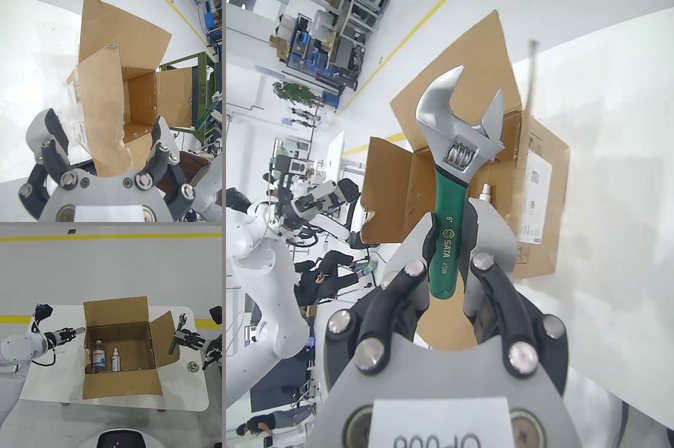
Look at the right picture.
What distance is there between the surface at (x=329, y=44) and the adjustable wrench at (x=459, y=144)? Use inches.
220.1 inches
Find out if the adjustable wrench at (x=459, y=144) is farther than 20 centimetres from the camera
No
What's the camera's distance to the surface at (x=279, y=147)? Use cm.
531.0 centimetres
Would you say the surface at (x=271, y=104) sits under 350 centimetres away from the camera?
No
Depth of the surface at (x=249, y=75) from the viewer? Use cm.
443.6 centimetres
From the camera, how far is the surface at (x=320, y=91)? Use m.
4.709 metres
